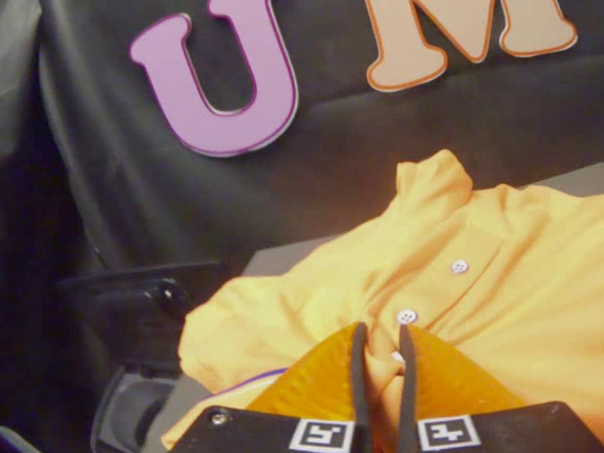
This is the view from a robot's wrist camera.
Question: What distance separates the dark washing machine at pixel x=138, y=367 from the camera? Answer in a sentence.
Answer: I'd estimate 53cm.

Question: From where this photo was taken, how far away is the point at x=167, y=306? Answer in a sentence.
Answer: It's roughly 42cm from the lens.

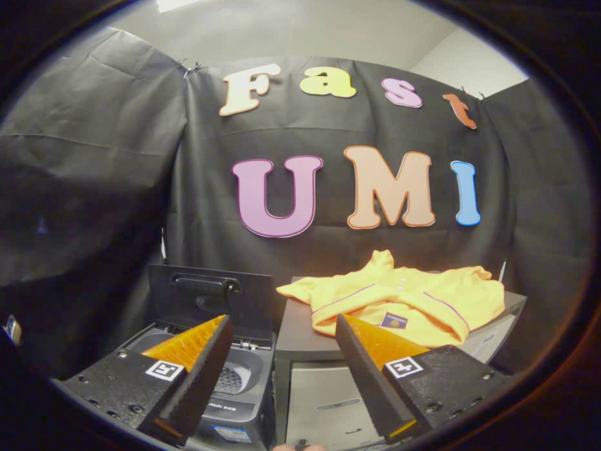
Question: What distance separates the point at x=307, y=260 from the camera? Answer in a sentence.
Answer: I'd estimate 70cm.

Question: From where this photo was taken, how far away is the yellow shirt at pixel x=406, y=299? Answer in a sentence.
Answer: It's roughly 21cm from the lens.

